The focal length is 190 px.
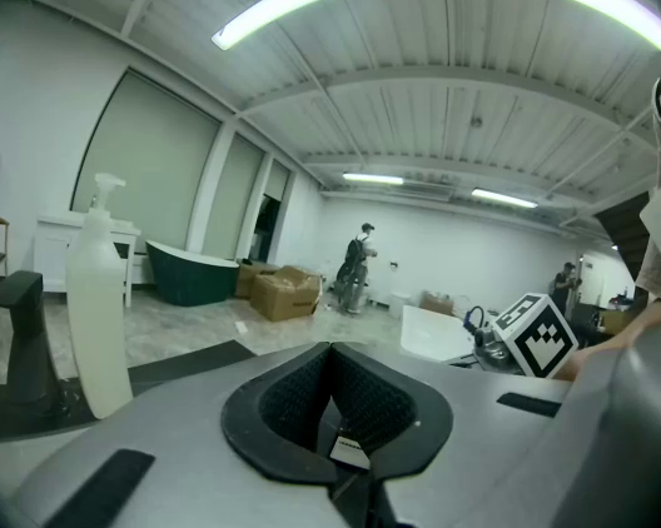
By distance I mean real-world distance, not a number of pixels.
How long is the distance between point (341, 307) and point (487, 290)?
3.25m

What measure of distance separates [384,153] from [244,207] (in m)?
2.69

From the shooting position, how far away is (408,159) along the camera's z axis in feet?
9.24

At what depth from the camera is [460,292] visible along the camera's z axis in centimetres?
372.9

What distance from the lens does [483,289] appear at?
352.3 centimetres

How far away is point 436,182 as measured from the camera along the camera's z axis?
3.37 metres

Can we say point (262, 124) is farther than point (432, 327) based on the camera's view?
Yes

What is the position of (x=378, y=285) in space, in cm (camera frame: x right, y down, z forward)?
(114.6, 52.8, 444.0)

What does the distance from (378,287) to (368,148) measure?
118.79 inches

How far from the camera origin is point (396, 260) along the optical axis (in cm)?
430.6

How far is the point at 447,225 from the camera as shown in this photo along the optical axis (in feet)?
12.74

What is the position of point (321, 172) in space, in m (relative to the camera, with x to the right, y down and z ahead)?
(-0.221, -2.223, 4.256)

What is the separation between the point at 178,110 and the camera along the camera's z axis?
5.344 ft

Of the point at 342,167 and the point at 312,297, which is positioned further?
the point at 342,167

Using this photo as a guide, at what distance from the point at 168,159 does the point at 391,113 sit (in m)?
2.98

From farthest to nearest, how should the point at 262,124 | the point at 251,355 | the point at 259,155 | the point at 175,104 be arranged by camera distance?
the point at 259,155, the point at 262,124, the point at 175,104, the point at 251,355

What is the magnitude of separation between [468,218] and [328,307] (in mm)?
3661

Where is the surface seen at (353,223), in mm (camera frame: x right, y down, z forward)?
(597, -1039, 4744)

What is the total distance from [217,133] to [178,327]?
9.047 feet

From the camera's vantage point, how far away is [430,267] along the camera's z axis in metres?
4.01

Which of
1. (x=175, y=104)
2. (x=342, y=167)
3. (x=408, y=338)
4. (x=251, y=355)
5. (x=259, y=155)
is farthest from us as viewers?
(x=342, y=167)

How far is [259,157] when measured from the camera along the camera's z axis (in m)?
3.10
